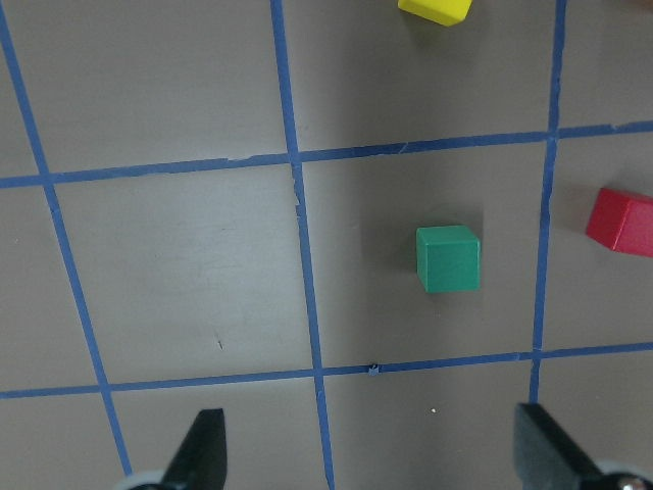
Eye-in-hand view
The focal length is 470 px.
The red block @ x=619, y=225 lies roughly 369 mm from the fingertips.
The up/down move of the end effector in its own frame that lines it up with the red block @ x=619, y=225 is 47 mm up.
